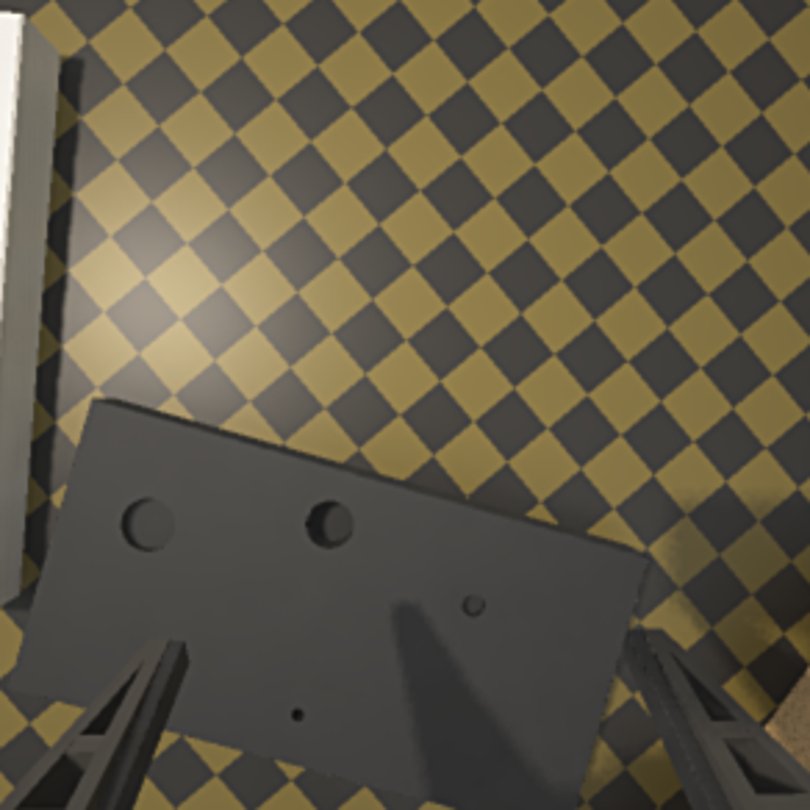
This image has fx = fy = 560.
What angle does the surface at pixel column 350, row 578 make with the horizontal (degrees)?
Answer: Roughly 0 degrees
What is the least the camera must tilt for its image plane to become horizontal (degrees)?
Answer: Roughly 3 degrees
